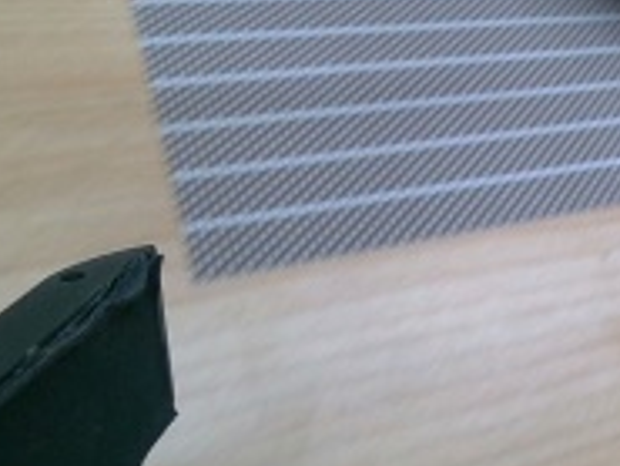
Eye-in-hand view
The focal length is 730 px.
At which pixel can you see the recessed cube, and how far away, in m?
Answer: no recessed cube in this image
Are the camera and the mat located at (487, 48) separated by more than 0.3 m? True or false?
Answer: false
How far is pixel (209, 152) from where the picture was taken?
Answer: approx. 0.169 m
